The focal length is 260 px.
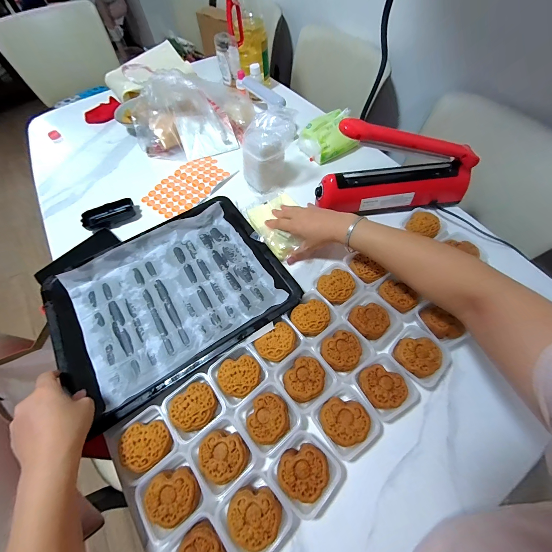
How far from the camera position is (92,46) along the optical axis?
1.173 m

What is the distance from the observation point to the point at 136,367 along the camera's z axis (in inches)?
16.74

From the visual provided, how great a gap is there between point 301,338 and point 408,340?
167 mm

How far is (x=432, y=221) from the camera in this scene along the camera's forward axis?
1.635 feet

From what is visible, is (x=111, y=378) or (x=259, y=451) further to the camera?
(x=111, y=378)

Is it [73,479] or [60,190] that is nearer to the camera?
[73,479]

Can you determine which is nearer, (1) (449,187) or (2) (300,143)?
(1) (449,187)

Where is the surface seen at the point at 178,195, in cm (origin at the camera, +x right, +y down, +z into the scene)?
(-23.1, -19.1, 60.8)

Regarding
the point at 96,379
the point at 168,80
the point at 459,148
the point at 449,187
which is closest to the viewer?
the point at 96,379

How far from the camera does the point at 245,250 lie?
1.722ft

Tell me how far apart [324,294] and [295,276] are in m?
0.081

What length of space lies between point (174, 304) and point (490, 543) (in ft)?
1.600

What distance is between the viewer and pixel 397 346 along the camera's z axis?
1.336 feet

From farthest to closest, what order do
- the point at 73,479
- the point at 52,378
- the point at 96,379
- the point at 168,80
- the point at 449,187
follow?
1. the point at 168,80
2. the point at 449,187
3. the point at 96,379
4. the point at 52,378
5. the point at 73,479

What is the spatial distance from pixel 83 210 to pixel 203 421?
559mm

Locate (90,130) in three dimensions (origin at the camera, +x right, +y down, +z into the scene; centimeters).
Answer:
(-56.9, -44.7, 79.3)

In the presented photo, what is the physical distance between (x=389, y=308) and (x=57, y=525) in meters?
0.478

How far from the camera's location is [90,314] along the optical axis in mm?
474

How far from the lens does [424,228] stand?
1.634 ft

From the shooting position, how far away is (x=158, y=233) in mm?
532

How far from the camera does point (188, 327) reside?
45.4cm

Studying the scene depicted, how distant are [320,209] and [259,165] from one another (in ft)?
0.629

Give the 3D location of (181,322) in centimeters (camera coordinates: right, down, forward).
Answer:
(-16.9, 8.4, 46.0)
